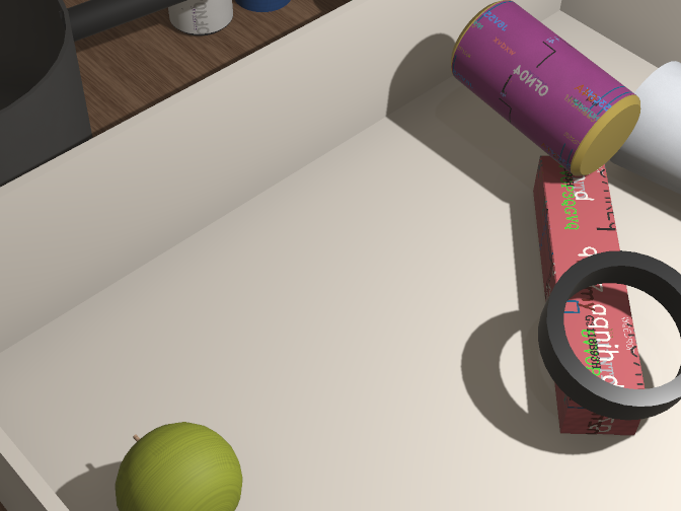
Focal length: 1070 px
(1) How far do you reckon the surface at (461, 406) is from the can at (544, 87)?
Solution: 21.4 cm.
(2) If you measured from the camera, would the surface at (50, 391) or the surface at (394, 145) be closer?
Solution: The surface at (50, 391).
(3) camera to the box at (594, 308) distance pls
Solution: 64.9 cm.
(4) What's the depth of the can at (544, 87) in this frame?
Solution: 69.1 cm.
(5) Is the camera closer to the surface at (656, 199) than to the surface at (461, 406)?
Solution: Nope.
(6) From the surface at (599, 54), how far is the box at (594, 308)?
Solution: 30.4 cm.
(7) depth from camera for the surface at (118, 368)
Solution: 66.4 cm.
